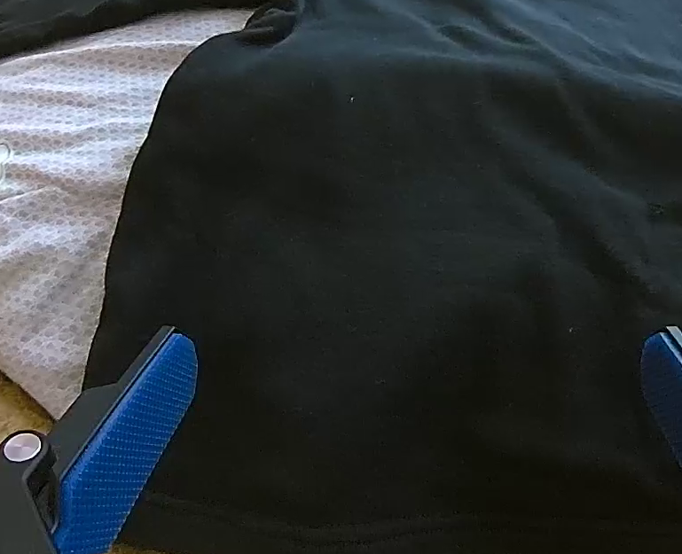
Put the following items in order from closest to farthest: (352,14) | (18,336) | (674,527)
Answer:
(674,527)
(18,336)
(352,14)

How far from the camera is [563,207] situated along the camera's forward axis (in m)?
0.176

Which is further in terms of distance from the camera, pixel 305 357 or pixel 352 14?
pixel 352 14

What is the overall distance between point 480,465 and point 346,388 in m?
0.045

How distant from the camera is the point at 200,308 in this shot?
166mm

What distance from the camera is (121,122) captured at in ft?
0.693

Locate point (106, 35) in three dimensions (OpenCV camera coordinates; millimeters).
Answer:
(-127, -119, 247)

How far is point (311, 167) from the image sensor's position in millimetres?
182

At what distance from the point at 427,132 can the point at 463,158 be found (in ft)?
0.053

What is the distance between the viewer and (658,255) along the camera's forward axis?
0.169 meters

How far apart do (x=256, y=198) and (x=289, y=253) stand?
0.88 inches

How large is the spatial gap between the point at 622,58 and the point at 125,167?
23.2cm

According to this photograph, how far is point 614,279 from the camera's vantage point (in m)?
0.166

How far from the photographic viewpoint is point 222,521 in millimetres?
146

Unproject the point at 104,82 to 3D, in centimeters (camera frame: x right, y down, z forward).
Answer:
(-11.3, -8.5, 22.6)

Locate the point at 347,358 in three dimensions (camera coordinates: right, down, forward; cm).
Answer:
(0.2, 2.4, 16.0)

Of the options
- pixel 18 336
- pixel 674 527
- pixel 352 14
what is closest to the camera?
pixel 674 527

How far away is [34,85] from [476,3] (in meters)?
0.229

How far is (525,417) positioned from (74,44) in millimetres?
271

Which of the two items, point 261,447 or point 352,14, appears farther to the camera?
point 352,14

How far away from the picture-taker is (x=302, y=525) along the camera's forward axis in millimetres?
145

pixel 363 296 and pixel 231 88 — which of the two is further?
pixel 231 88

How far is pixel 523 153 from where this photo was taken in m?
0.185
